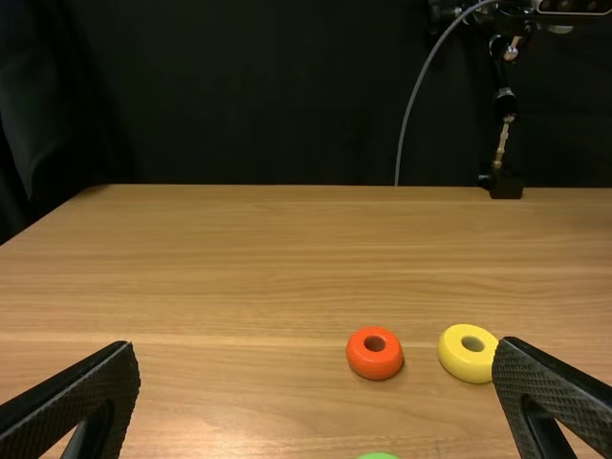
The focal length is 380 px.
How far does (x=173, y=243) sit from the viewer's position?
1.520ft

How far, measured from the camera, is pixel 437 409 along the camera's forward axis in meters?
0.259

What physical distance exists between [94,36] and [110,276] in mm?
425

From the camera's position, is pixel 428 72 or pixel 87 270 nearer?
pixel 87 270

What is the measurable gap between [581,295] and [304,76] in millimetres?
492

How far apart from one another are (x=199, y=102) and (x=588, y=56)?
0.663 m

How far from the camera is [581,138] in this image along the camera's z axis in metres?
0.682

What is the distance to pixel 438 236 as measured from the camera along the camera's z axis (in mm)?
472

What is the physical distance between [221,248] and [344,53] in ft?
1.243

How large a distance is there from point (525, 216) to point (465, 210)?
0.081 metres

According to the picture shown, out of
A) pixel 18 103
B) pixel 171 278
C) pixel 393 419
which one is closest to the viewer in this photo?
pixel 393 419

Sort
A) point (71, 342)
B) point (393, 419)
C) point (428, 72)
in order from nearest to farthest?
point (393, 419) → point (71, 342) → point (428, 72)

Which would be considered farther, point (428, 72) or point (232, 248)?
point (428, 72)

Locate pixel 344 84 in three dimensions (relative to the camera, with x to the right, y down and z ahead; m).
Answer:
(0.059, -0.240, 0.625)

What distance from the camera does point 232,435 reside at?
0.798ft

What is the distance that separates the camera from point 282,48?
23.61 inches

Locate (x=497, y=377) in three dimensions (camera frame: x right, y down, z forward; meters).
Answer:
(0.040, 0.032, 0.079)

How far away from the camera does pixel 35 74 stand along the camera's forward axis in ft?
1.677

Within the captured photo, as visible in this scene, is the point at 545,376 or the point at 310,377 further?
the point at 310,377

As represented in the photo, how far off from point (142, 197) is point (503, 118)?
575mm

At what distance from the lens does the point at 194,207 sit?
21.95 inches

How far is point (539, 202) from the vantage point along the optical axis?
22.23 inches

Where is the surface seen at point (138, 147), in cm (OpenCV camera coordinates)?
(-31.0, -14.5, 67.4)
